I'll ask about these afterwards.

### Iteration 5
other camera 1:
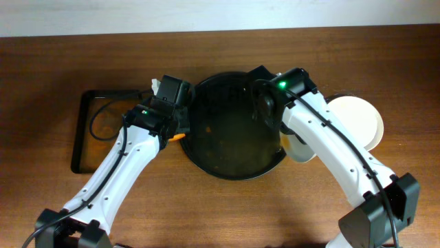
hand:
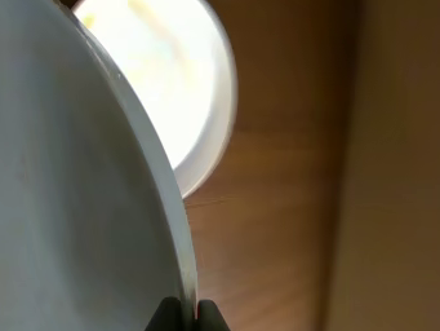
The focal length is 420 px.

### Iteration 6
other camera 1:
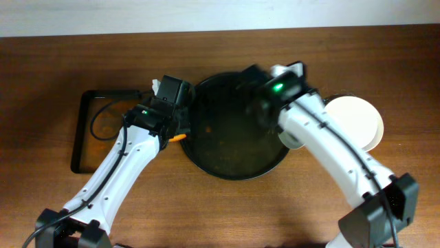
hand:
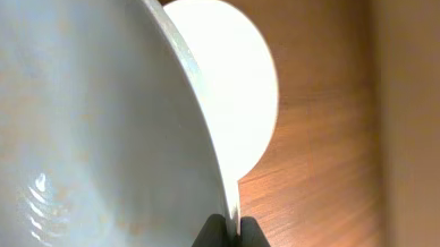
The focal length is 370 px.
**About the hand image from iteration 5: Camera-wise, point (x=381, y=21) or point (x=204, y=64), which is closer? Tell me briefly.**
Closer: point (x=204, y=64)

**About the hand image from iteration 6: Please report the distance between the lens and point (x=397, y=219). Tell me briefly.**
It's 64.9 cm away.

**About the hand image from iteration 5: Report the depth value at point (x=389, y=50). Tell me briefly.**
It's roughly 61.4 cm from the lens.

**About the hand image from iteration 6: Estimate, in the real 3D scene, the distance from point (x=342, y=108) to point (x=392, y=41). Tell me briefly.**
Approximately 16.8 cm.

